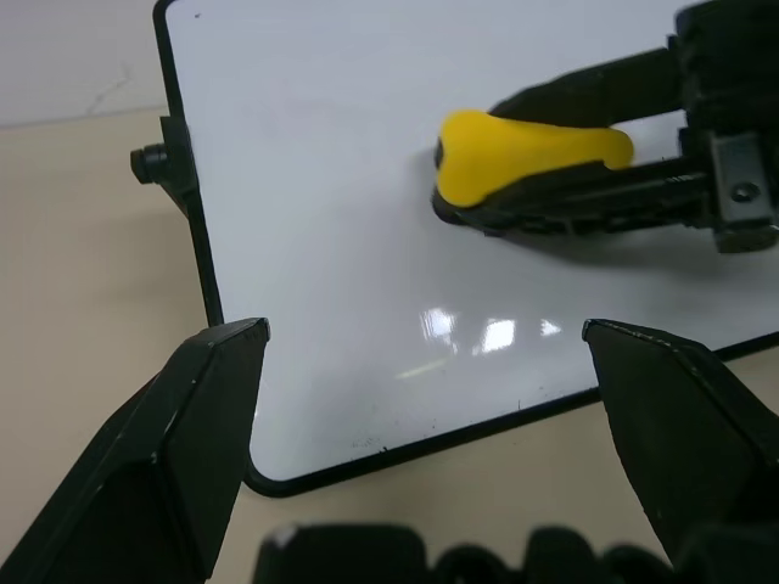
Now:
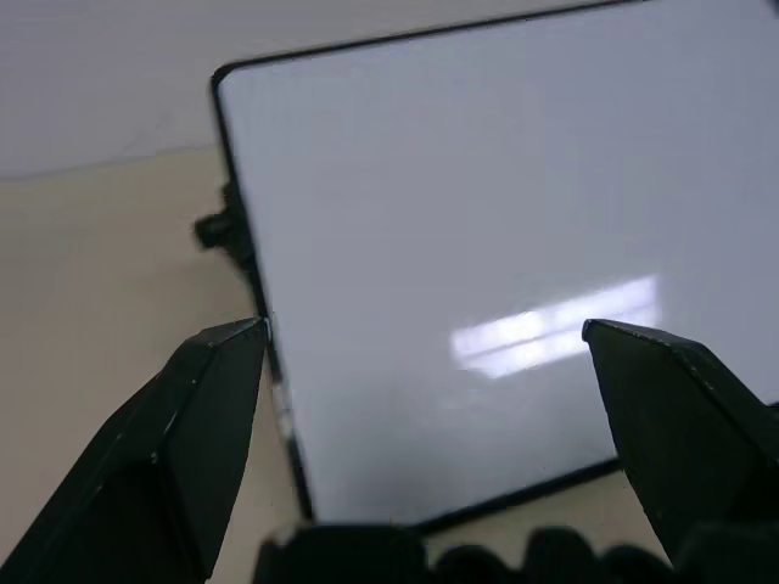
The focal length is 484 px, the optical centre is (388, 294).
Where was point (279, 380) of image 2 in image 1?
hidden
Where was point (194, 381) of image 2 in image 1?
on the gripper
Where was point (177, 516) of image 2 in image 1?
on the gripper
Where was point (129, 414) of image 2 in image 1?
on the gripper
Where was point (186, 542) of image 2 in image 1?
on the gripper
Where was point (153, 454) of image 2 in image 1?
on the gripper
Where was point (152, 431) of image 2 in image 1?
on the gripper
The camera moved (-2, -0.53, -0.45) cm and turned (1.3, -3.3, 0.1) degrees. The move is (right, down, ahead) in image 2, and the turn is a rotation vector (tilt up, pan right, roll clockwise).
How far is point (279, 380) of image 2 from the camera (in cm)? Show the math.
In image 1: hidden, so can't triangulate
Estimated depth ~ 16.5 cm
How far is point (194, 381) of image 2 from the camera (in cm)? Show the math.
In image 1: it moves with the camera, so can't triangulate
Estimated depth ~ 6.9 cm
